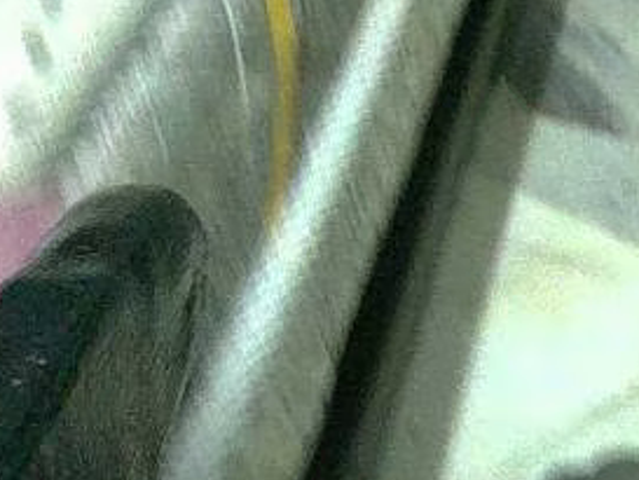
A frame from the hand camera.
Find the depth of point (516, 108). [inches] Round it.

31 in

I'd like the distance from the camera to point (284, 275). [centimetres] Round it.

27 cm

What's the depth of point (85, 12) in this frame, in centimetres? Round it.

22 cm

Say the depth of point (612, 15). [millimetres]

854 mm

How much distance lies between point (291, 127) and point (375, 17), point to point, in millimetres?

74 mm

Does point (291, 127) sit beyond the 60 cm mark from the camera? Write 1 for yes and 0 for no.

0

